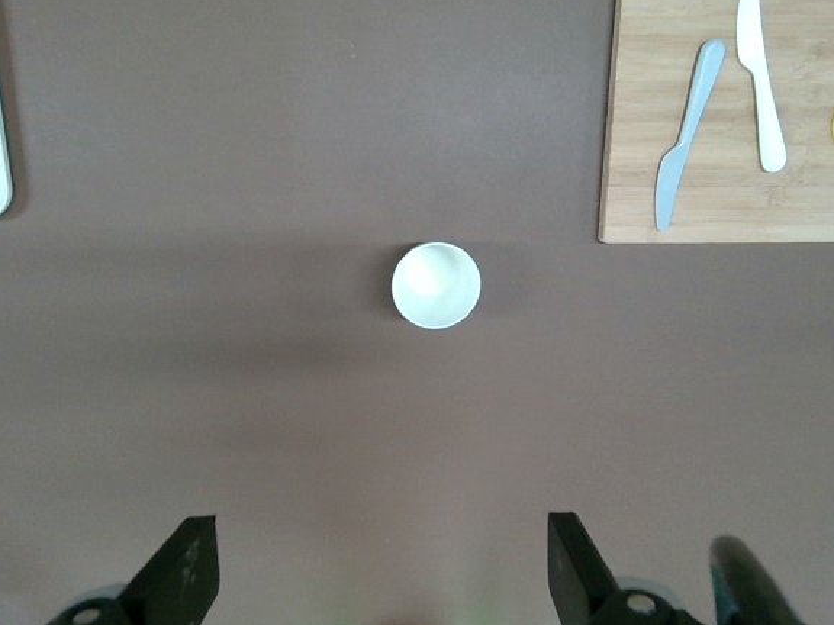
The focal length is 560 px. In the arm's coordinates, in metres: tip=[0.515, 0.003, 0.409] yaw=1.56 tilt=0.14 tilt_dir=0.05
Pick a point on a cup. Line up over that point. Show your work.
Cup: pixel (437, 279)
Spot straight below the gripper: (400, 284)
Error right in the picture ~ 0.036 m
Error up in the picture ~ -0.003 m
Picture right, in the arm's axes = (cos(yaw), sin(yaw)) = (cos(1.56), sin(1.56)) = (0.011, 1.000)
Picture up, in the arm's axes = (-sin(yaw), cos(yaw)) = (-1.000, 0.011)
Move = error right * picture right + error up * picture up = 0.036 * (0.011, 1.000) + (-0.003) * (-1.000, 0.011) = (0.003, 0.036) m
Target = tip + move = (0.515, 0.003) + (0.003, 0.036) = (0.518, 0.039) m
Length of the move = sqrt(0.003**2 + 0.036**2) = 0.036 m
Lined up to begin with (within 0.02 m)? 0.036 >= 0.02, so no
